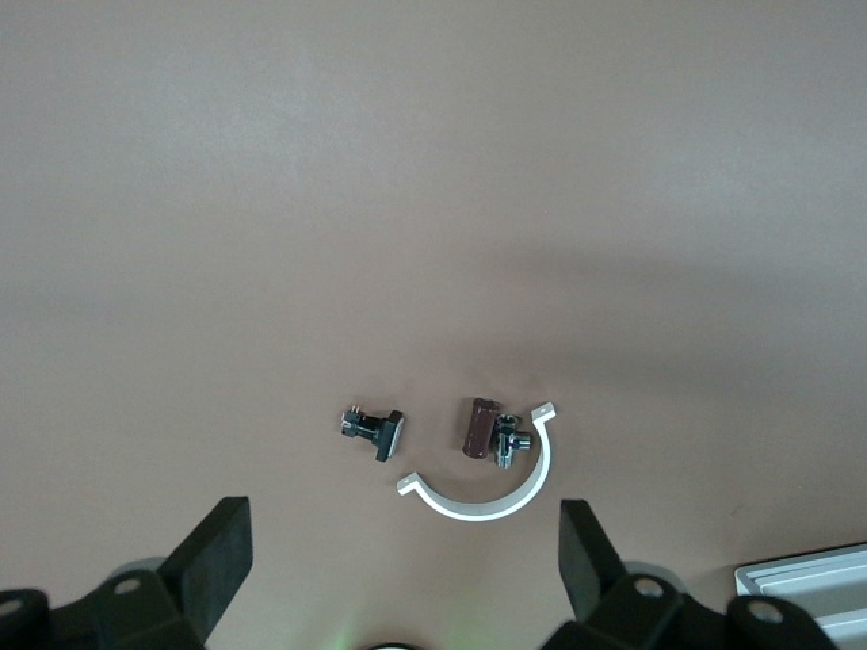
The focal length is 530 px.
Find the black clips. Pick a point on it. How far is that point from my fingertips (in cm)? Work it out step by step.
Where the fingertips would meet: pixel (404, 529), depth ≈ 16.4 cm
Black clips: pixel (373, 429), depth ≈ 57.5 cm
Forward = object depth - fingertip depth = 57.5 - 16.4 = 41.1 cm
Right of the fingertips ≈ -6.0 cm
Down from the fingertips ≈ 4.6 cm
Distance = √(forward² + right² + down²) = √(41.1² + (-6.0)² + 4.6²) = 41.8 cm
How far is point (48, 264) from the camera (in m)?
0.546
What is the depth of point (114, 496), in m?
0.618
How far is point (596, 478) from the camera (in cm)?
61.2
